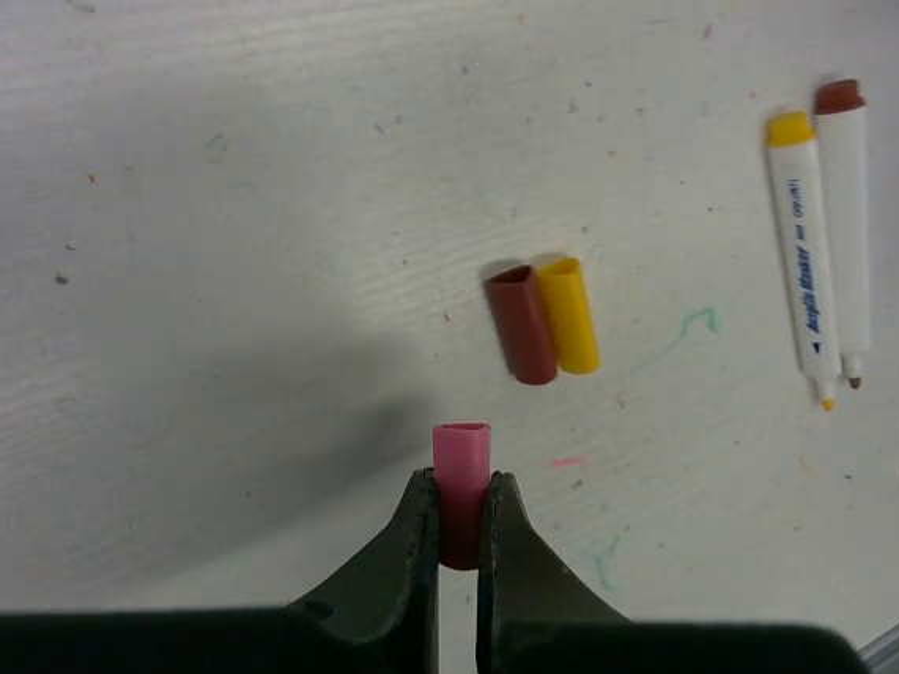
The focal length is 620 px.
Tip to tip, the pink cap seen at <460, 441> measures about 31 mm.
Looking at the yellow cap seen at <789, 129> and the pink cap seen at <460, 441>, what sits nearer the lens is the pink cap.
